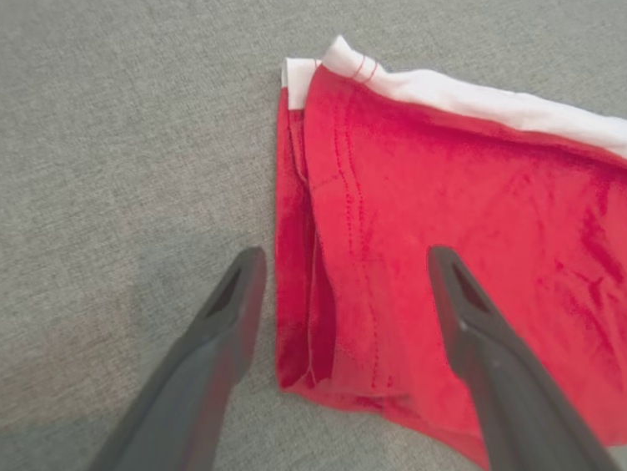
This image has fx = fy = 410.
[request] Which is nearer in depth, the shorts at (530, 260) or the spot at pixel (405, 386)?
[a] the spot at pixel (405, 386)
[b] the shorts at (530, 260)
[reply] a
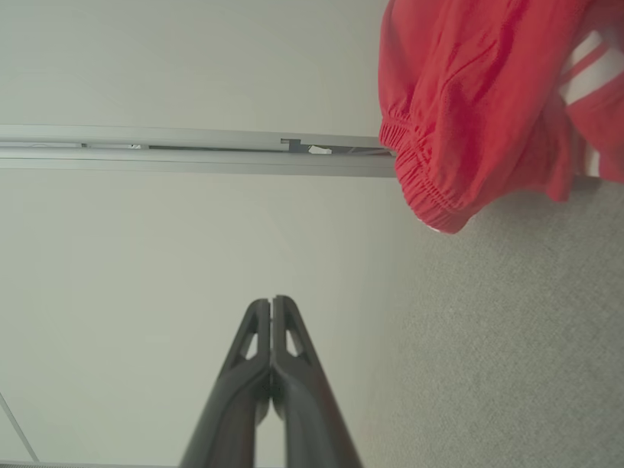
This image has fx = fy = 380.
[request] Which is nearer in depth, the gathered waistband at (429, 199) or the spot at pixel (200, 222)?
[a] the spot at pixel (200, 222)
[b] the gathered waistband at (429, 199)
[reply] b
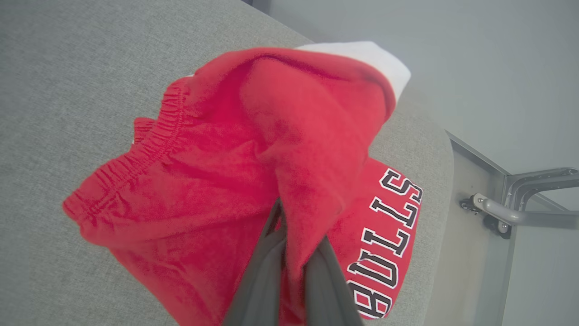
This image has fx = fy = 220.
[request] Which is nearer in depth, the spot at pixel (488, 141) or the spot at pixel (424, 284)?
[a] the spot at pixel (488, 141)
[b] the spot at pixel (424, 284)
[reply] b
